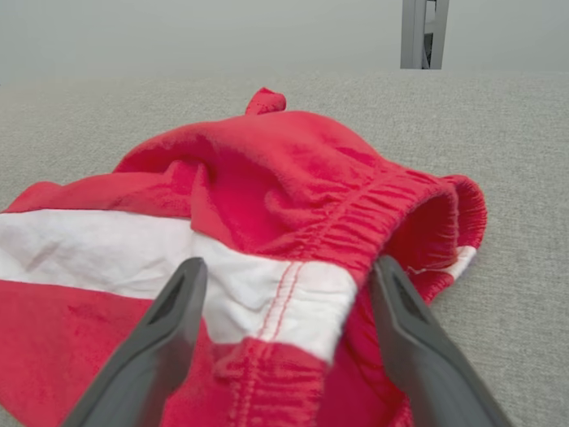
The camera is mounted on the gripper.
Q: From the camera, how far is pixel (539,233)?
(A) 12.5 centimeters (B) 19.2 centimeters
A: B
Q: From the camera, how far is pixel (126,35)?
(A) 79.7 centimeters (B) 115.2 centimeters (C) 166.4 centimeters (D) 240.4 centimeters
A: A
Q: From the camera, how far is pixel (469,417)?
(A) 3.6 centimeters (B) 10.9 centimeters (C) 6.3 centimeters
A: C
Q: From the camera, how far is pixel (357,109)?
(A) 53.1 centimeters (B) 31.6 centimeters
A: B
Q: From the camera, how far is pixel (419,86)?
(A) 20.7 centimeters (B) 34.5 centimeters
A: B
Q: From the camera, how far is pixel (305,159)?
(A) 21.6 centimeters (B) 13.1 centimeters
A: B
